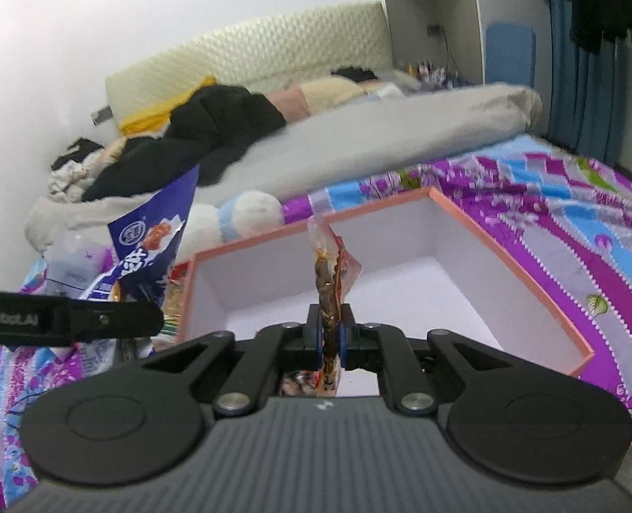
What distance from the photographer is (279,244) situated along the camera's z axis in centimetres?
41.0

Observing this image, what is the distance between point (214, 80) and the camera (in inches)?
59.64

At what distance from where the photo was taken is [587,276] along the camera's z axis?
0.331 metres

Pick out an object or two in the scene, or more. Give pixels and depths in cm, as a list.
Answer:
- blue bag (153, 244): 18.9 cm
- pink box (469, 278): 36.3 cm

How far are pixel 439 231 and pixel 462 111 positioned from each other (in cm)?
54.5

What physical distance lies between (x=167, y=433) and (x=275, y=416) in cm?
2.1

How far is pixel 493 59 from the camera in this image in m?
1.307

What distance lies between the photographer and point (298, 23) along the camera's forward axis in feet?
4.846

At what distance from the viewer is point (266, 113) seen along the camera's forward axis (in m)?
0.855

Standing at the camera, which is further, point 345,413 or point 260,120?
point 260,120

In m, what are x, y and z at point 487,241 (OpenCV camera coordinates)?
(0.183, -0.014, 0.301)

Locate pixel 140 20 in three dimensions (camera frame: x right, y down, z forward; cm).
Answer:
(-111.7, -143.5, 129.7)

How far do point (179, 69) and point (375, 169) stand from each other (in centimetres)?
156.4

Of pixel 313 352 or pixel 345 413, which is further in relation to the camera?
pixel 313 352

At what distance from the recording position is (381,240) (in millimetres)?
433

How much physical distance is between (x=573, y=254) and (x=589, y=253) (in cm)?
3.3

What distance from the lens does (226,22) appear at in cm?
145.2

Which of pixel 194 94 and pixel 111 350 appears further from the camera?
pixel 194 94
